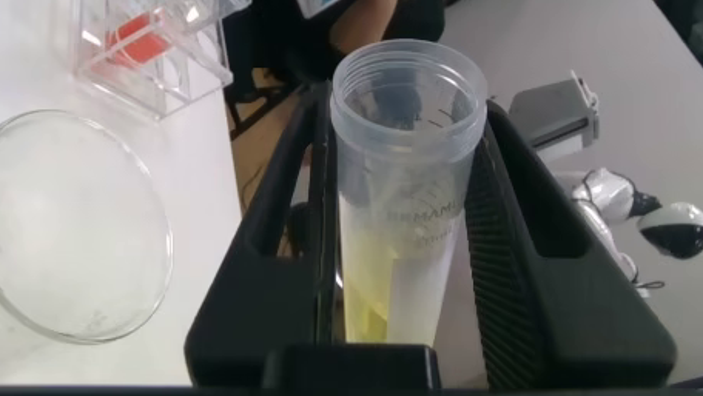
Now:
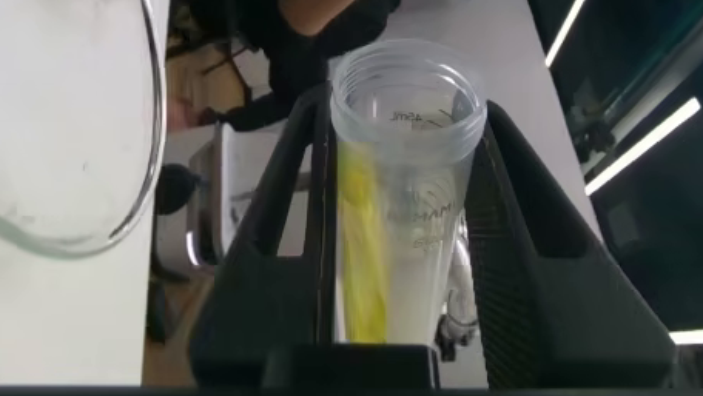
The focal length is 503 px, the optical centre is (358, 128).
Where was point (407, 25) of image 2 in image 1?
[482, 4]
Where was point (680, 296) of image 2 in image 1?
out of view
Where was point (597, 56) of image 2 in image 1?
out of view
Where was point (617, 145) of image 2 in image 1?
out of view
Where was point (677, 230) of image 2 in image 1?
out of view
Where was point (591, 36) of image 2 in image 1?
out of view
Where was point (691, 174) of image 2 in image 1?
out of view
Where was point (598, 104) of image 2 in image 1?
out of view
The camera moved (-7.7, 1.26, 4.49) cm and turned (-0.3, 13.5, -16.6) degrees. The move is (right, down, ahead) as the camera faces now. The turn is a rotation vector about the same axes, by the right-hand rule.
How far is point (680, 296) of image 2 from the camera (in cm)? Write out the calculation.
Match in image 1: out of view, so can't triangulate
Estimated depth: about 452.3 cm
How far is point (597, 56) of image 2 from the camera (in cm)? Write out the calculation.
Match in image 1: out of view, so can't triangulate
Estimated depth: about 478.1 cm
